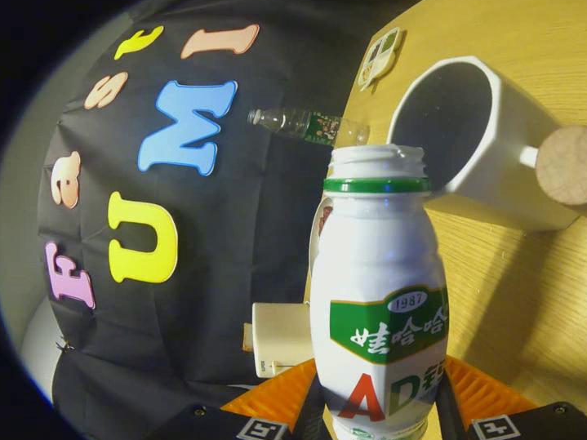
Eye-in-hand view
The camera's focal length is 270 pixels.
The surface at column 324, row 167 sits 79.2cm from the camera.
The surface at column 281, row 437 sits 5.8cm from the camera.
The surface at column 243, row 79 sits 74.0cm from the camera.
